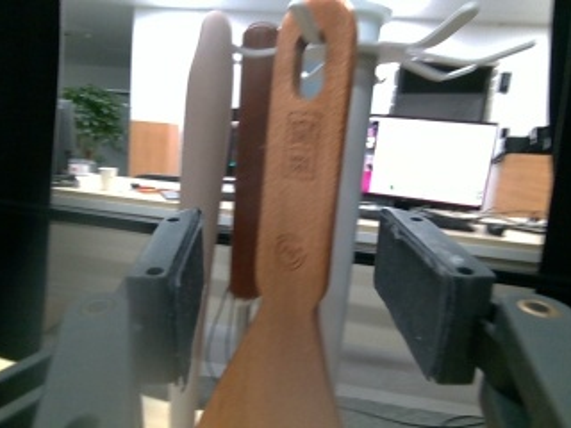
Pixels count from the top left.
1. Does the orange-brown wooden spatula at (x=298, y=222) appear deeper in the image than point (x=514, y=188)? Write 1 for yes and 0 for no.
0
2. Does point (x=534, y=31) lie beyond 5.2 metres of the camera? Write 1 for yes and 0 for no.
0
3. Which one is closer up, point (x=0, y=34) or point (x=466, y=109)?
point (x=0, y=34)
